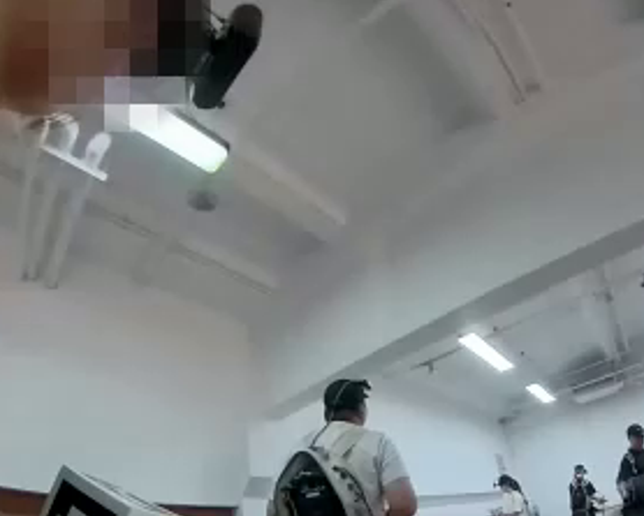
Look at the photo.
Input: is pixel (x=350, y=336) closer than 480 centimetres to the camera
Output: Yes
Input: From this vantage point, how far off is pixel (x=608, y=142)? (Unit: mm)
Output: 1548 millimetres
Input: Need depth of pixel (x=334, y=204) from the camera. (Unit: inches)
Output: 113.7 inches
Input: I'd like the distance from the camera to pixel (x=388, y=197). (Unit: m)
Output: 2.704 metres
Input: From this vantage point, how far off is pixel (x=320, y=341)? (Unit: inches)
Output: 99.5 inches
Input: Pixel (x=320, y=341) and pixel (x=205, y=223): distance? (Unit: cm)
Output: 128.7 centimetres
